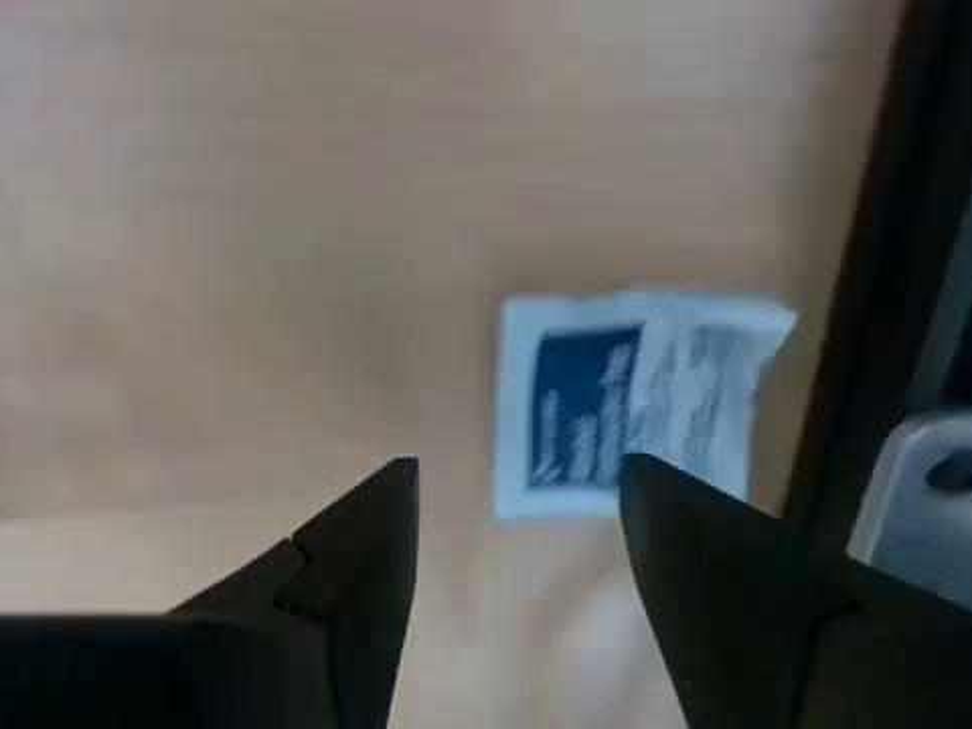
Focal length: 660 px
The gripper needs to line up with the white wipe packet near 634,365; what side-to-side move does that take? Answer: right 2.4 centimetres
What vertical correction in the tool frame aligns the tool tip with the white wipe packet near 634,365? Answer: up 1.2 centimetres
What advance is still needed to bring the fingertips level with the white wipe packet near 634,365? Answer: ~2.1 centimetres
